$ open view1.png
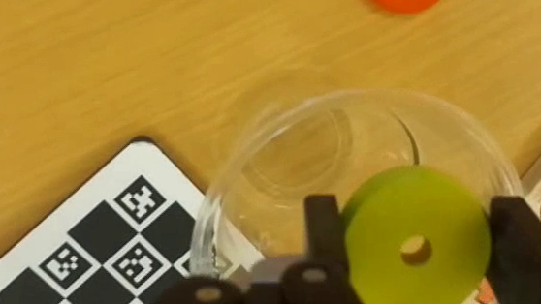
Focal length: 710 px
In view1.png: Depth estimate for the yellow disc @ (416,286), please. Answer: Approximately 16.7 cm.
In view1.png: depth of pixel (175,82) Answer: Approximately 28.2 cm.
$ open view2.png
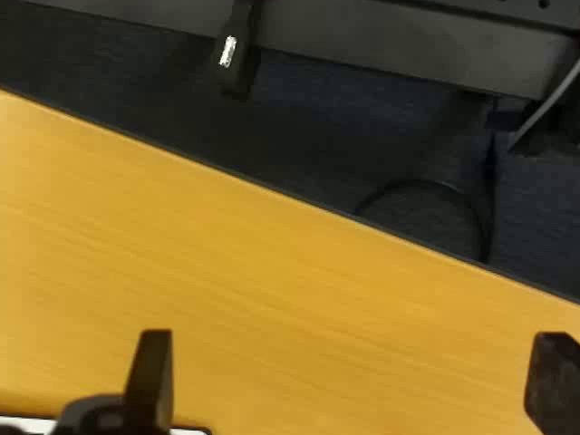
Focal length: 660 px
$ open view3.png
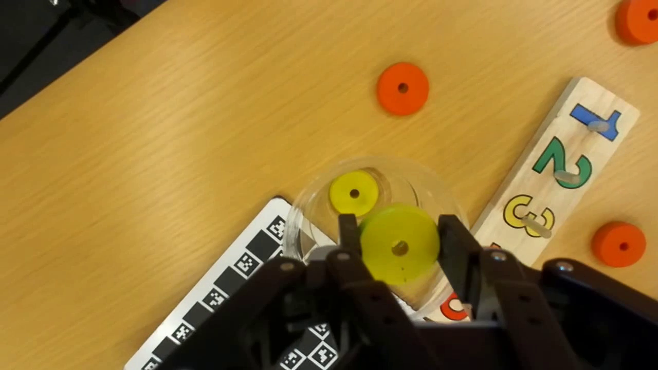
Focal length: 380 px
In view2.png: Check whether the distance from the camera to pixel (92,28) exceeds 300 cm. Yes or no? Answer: No.
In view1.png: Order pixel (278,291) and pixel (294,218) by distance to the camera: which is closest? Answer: Pixel (278,291).
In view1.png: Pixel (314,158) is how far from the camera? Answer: Approximately 29.1 cm.
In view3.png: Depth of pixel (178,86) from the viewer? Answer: Approximately 28.1 cm.
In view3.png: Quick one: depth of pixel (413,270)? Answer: Approximately 16.7 cm.
